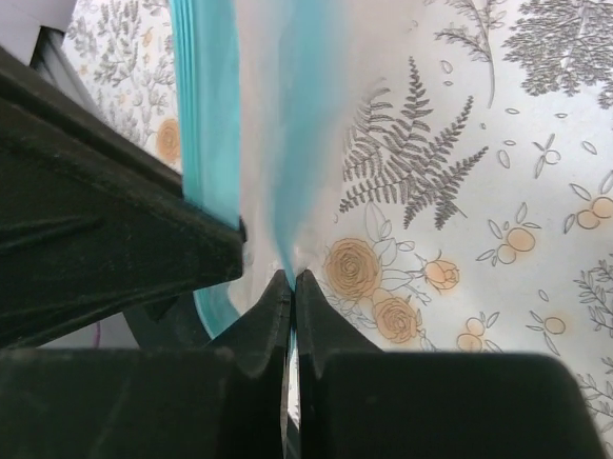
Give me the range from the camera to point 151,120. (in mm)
Approx. 388 millimeters
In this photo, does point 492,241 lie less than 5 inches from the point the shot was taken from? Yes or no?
No
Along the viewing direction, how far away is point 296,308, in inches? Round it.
Approx. 4 inches
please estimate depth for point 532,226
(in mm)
Approx. 202 millimeters
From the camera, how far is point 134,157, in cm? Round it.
Approx. 9 centimeters
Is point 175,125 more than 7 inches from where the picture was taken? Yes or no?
Yes
